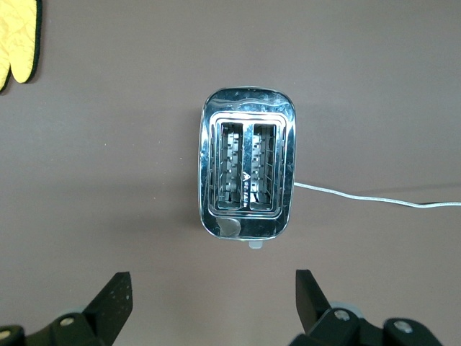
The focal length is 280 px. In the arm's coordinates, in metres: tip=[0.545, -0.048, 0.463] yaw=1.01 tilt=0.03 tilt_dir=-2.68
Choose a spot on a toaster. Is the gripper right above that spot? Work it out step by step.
Toaster: at (246, 173)
Where the gripper would land: (229, 190)
Offset right in the picture: about 0.029 m
Offset up in the picture: about 0.033 m
Picture right, in the arm's axes = (cos(yaw), sin(yaw)) = (cos(1.01), sin(1.01)) = (0.532, 0.847)
Picture up, in the arm's axes = (-sin(yaw), cos(yaw)) = (-0.847, 0.532)
Move = offset right * picture right + offset up * picture up = 0.029 * (0.532, 0.847) + 0.033 * (-0.847, 0.532) = (-0.013, 0.042) m
New position = tip + move = (0.545, -0.048) + (-0.013, 0.042) = (0.532, -0.006) m
Distance to move = sqrt((-0.013)^2 + 0.042^2) = 0.044 m
Lined up (within 0.02 m)? 0.044 >= 0.02, so no
